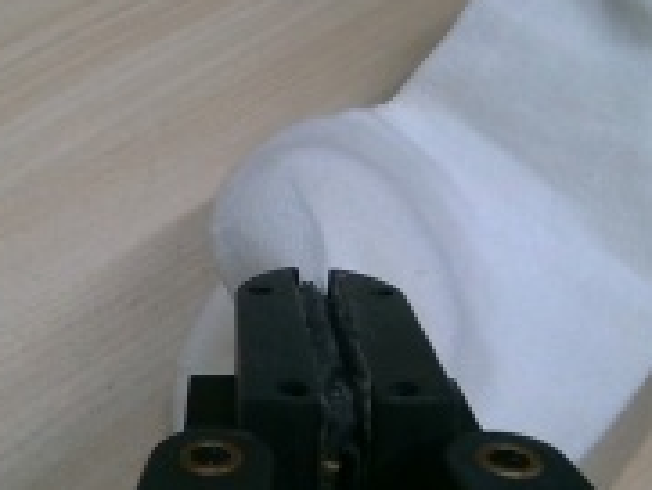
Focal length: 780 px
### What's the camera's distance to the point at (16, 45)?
19.0 cm

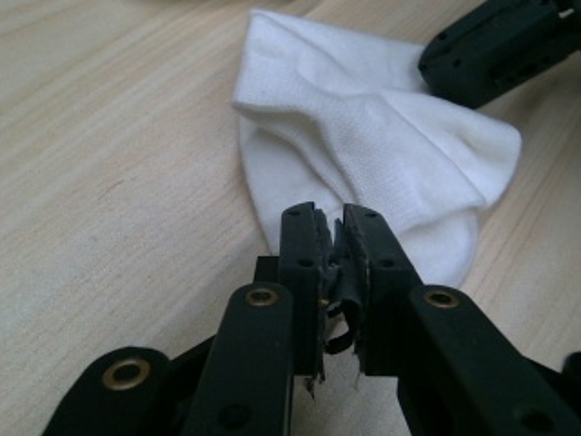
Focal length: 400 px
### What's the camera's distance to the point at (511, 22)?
11.6 cm

